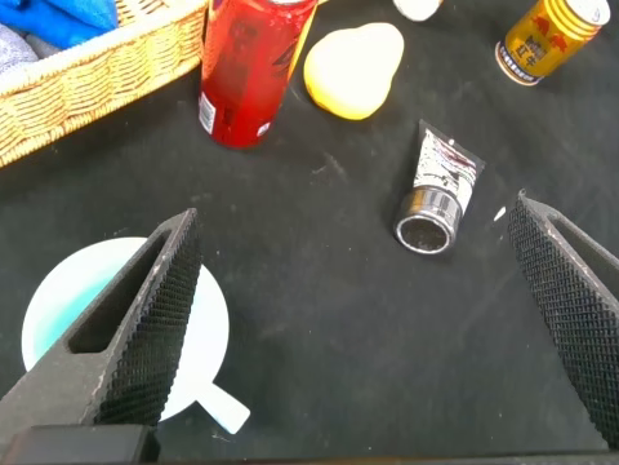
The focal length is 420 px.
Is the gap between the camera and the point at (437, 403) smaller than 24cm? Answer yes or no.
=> No
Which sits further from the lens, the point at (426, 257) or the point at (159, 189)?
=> The point at (426, 257)
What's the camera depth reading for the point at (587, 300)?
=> 8.6cm
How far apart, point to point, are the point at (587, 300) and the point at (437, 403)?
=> 24.7cm
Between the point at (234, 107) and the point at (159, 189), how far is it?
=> 7.7cm
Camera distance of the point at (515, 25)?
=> 44.9cm
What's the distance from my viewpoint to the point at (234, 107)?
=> 27.9cm
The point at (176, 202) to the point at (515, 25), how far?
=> 41.2cm
